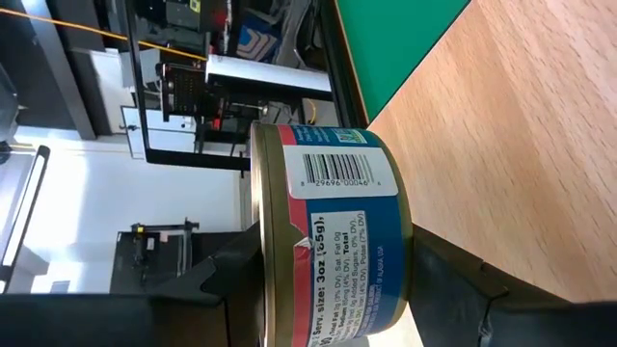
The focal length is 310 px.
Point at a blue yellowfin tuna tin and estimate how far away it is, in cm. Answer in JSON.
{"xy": [331, 207], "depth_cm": 8.5}
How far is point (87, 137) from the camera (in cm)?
367.7
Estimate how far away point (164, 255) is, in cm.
251.1
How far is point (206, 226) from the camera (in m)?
3.767
